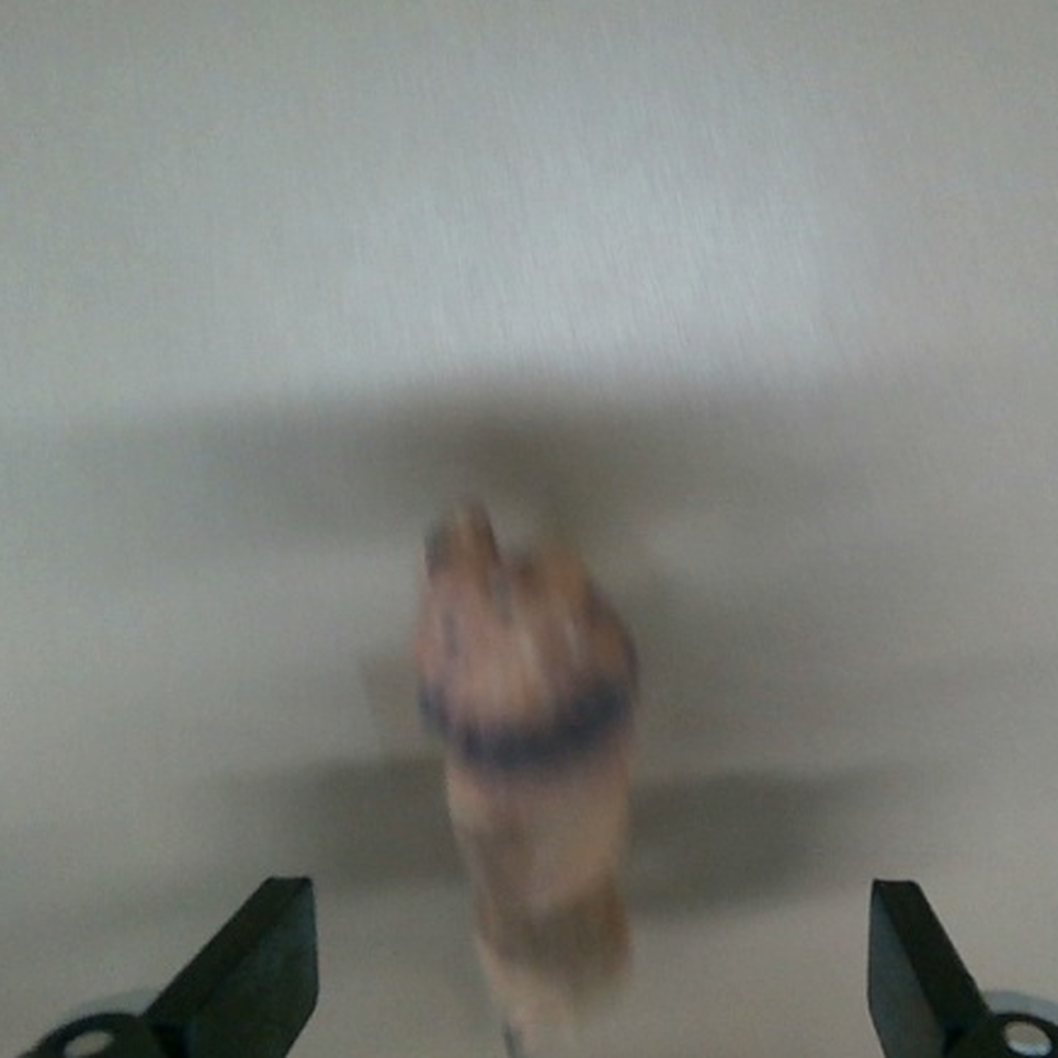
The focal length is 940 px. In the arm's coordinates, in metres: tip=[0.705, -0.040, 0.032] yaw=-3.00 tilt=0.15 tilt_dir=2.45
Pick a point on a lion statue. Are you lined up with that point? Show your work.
Lion statue: at (530, 770)
Where the gripper would land: (594, 883)
Gap right in the image: about -0.010 m
Gap up in the image: about 0.030 m
Image right, in the arm's axes = (cos(yaw), sin(yaw)) = (cos(-3.00), sin(-3.00)) = (-0.990, -0.141)
Image up, in the arm's axes = (-sin(yaw), cos(yaw)) = (0.141, -0.990)
Move = gap right * image right + gap up * image up = -0.010 * (-0.990, -0.141) + 0.030 * (0.141, -0.990) = (0.014, -0.028) m
Goal = tip + move = (0.705, -0.040) + (0.014, -0.028) = (0.719, -0.068) m
Distance to move = sqrt(0.014^2 + (-0.028)^2) = 0.031 m
Lined up (within 0.02 m)? 0.031 >= 0.02, so no
